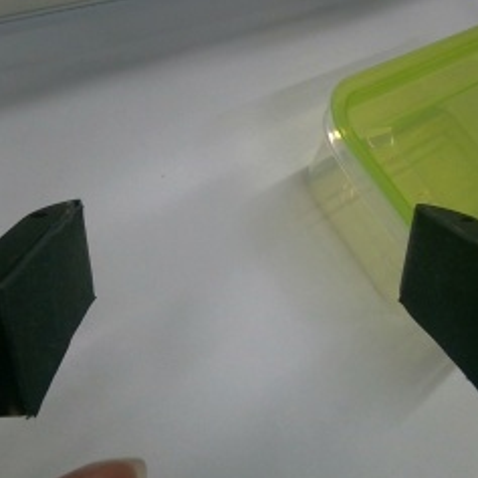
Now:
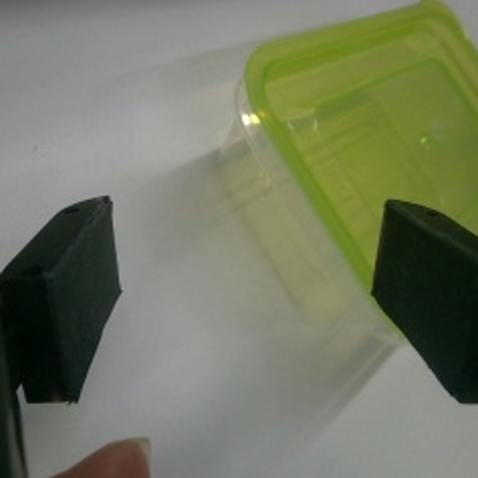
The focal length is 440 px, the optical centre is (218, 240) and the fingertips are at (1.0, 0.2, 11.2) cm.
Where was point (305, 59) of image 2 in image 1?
[385, 84]
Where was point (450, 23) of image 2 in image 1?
out of view
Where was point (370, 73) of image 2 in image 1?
[443, 90]
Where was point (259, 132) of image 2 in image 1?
[343, 148]
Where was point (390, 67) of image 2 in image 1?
[462, 82]
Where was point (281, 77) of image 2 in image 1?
[362, 102]
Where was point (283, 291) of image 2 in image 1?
[371, 286]
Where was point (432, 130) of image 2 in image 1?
out of view
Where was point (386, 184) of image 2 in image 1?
[463, 188]
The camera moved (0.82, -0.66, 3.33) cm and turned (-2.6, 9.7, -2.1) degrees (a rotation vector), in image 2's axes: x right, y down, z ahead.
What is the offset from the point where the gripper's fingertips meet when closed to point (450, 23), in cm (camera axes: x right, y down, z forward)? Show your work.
Same point in image 1: out of view, so can't triangulate
Estimated depth ≈ 20.5 cm
Right of the camera ≈ 11.0 cm
Down from the camera ≈ -10.3 cm
From the fingertips = (right, down, depth) − fingertips = (11.0, -10.3, 20.5) − (1.0, 0.2, 11.2) = (10.0, -10.5, 9.3) cm
Is that point where the fingertips would close? no
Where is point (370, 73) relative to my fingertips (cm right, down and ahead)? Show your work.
Same point in image 1: (443, 90)
Lens distortion: small
Corrected for the turn = (443, 90) rotated by (2.6, -9.7, 2.1) degrees = (364, 85)
Shift in y = 85 − 73 = 12 px
Pixels from centre = 85 − 240 = -155 px
Depth = (focal length × move down − pixels from centre × move ahead) / shift = (440 × (-0.66) − (-155) × 3.33) / 12 = (-290.4 − (-516.15)) / 12 = 225.75 / 12 = 18.8 cm
Right of the camera = (x − centre x) × depth / focal length = (370 − 218) × 18.8 / 440 = 6.5 cm
Down from the camera = (y − centre y) × depth / focal length = (73 − 240) × 18.8 / 440 = -7.1 cm
From the fingertips = (right, down, depth) − fingertips = (6.5, -7.1, 18.8) − (1.0, 0.2, 11.2) = (5.5, -7.3, 7.6) cm
Is that point where the fingertips would close? no
